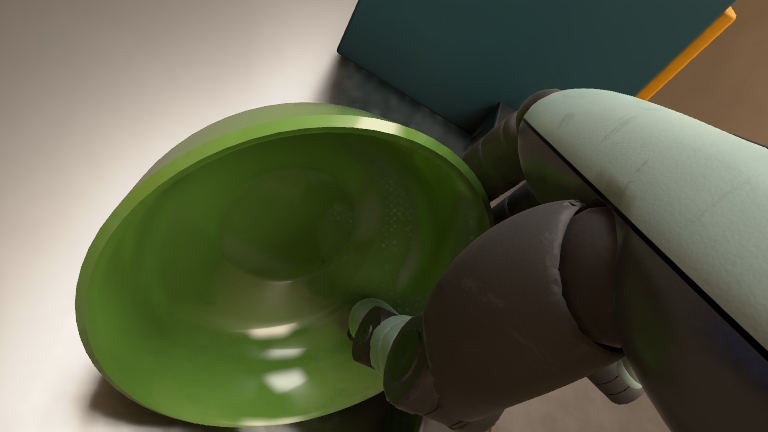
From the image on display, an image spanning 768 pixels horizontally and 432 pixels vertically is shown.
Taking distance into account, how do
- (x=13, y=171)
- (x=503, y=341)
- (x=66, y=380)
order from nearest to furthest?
1. (x=503, y=341)
2. (x=66, y=380)
3. (x=13, y=171)

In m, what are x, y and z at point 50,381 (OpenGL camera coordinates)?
(-0.092, -0.046, -0.136)

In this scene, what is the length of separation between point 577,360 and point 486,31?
0.702 feet

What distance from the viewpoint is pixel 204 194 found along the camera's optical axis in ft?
0.43

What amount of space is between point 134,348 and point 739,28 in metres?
2.93

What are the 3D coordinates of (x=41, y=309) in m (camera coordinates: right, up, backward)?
(-0.101, -0.028, -0.145)

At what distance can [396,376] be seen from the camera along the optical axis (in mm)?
105

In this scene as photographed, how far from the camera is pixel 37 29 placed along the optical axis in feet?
0.67

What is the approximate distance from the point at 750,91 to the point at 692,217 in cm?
247.9

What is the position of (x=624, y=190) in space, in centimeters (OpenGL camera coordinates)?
(3.5, 0.4, -7.2)

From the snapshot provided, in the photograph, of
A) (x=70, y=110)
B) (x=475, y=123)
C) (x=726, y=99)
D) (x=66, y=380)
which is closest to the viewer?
(x=66, y=380)

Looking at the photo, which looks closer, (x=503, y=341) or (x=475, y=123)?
(x=503, y=341)

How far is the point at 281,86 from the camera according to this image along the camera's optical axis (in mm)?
250

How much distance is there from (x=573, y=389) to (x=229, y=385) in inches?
54.72

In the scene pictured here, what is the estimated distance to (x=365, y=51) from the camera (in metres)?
0.28

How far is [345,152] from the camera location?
0.453 ft

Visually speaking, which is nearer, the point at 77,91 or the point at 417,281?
the point at 417,281

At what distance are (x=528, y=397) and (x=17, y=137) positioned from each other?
0.19m

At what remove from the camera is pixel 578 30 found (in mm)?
241

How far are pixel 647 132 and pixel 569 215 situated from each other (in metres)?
0.02

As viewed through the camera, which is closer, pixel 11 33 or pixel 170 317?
pixel 170 317

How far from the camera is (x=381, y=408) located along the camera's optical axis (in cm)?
17.3

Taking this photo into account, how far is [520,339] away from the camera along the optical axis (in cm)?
7.8
